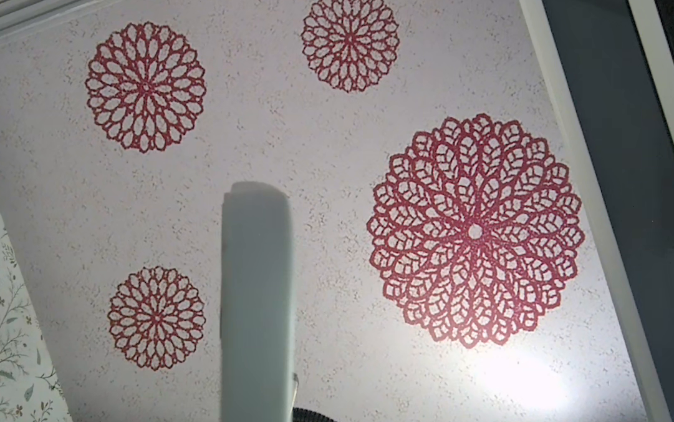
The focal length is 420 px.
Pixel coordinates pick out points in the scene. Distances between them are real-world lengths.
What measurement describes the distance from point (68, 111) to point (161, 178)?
0.192 m

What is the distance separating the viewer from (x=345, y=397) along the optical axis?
0.744m

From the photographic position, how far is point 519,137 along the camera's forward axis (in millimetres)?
831

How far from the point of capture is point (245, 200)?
6.0cm

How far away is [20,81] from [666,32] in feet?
7.016

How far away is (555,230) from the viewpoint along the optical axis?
2.756 feet

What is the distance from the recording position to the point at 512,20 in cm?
83.7

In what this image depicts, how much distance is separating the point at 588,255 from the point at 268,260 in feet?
2.991

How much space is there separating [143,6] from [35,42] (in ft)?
0.636

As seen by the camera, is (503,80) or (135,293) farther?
(503,80)

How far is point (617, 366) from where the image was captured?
2.819 ft

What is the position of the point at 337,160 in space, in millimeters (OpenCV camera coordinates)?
(-9, -81, 757)

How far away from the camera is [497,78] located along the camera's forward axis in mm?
826

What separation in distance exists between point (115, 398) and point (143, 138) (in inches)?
16.90

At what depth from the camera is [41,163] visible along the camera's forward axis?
64.1 centimetres

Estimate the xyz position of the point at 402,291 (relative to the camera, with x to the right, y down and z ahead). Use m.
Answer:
(0.105, 0.136, 0.774)

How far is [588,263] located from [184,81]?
775 mm

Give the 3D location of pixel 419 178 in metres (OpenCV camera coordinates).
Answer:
(0.133, -0.050, 0.788)

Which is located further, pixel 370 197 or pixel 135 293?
pixel 370 197

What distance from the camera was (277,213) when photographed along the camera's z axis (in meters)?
0.060

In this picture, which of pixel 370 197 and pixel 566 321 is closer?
pixel 370 197
